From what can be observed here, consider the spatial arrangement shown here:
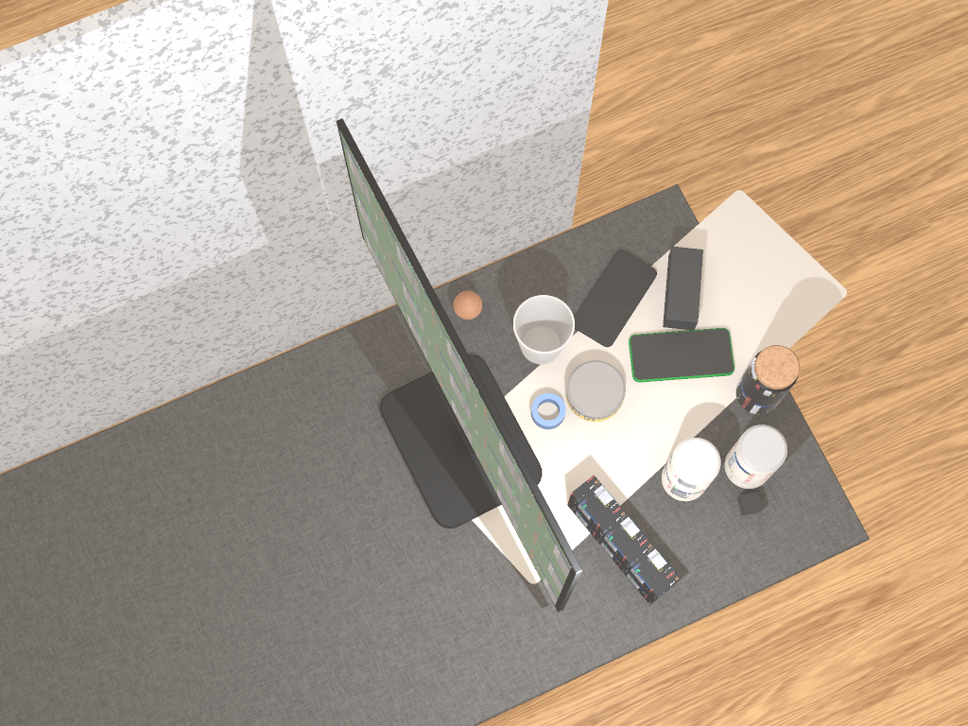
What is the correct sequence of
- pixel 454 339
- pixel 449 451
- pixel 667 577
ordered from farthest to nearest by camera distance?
pixel 449 451, pixel 667 577, pixel 454 339

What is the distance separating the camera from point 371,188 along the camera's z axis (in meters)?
1.55

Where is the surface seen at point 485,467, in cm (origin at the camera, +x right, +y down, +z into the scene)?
(0.2, 13.6, 177.8)

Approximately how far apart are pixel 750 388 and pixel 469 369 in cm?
57.6

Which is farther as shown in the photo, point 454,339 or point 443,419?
point 443,419

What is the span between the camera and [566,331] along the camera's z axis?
196.7 cm

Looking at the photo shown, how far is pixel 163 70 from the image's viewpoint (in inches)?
68.11

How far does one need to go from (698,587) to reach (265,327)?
3.719 feet

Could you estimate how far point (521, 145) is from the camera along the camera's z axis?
2.43 metres

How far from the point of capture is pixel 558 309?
1.96 metres

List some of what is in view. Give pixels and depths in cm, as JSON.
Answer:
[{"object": "box", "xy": [622, 540], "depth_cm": 184.6}, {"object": "cube", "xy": [750, 503], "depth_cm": 192.5}]

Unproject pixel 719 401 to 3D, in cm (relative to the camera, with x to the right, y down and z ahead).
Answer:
(34.3, 5.6, 199.4)

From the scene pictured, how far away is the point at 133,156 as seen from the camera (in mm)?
1889

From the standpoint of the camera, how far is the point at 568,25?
209.7cm

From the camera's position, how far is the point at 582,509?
1.87 metres

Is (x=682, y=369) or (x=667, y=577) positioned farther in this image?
(x=682, y=369)

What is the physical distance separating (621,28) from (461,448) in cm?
146.3

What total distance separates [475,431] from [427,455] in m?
0.28
